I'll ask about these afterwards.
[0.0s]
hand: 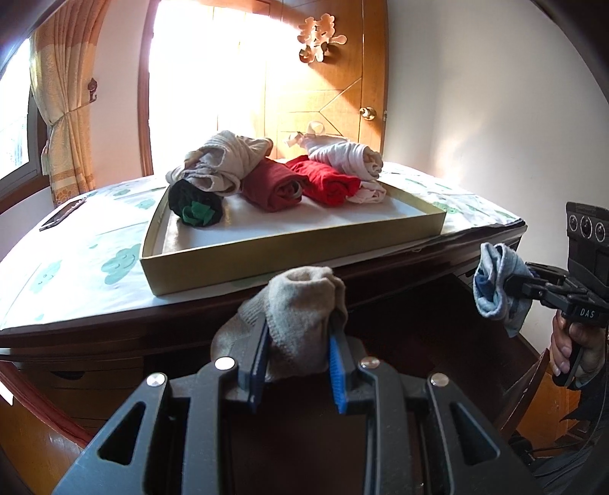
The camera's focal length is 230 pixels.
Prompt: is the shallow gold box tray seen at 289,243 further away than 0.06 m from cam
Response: yes

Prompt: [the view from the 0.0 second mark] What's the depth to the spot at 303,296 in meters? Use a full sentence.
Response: The photo places the spot at 303,296 at a depth of 0.117 m.

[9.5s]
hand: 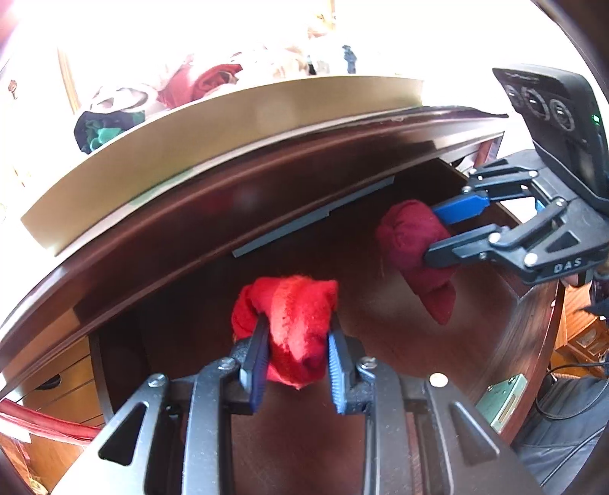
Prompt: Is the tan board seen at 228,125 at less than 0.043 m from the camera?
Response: no

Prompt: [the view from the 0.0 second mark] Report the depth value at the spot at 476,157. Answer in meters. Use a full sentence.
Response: Seen from the camera, the spot at 476,157 lies at a depth of 0.652 m.

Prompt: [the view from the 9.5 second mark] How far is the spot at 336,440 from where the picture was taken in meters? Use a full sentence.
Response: Looking through the camera, the spot at 336,440 is about 0.139 m away.

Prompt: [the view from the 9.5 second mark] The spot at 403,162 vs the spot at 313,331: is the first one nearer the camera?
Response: no

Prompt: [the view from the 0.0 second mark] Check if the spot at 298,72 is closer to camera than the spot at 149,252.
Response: no

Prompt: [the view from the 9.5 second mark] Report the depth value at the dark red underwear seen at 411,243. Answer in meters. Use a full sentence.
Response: The distance from the camera to the dark red underwear seen at 411,243 comes out to 0.144 m.

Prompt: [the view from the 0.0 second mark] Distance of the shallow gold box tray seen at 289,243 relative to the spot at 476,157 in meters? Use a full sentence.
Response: The distance of the spot at 476,157 from the shallow gold box tray seen at 289,243 is about 0.946 m.

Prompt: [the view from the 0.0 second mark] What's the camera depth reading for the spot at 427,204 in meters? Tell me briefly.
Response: The spot at 427,204 is at a depth of 0.237 m.

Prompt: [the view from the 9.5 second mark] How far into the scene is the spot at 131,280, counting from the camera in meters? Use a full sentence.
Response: Seen from the camera, the spot at 131,280 lies at a depth of 0.093 m.

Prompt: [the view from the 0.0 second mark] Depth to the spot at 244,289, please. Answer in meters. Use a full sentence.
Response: Seen from the camera, the spot at 244,289 lies at a depth of 0.144 m.

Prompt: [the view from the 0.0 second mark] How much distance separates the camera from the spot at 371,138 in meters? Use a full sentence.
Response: Seen from the camera, the spot at 371,138 lies at a depth of 0.887 m.

